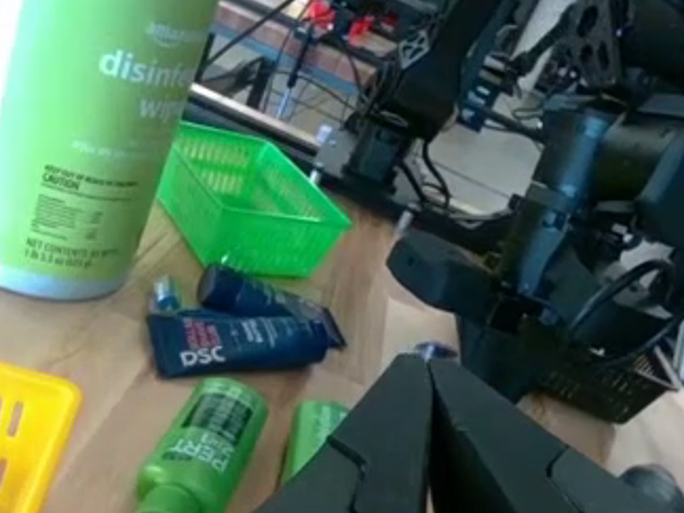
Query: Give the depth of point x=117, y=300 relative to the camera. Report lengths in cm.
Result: Approx. 42 cm
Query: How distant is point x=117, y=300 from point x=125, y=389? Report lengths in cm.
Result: Approx. 8 cm
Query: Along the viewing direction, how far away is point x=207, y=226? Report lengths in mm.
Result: Approx. 492 mm
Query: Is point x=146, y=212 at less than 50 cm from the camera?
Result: Yes
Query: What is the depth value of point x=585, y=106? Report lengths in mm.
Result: Approx. 397 mm
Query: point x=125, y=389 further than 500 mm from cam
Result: No
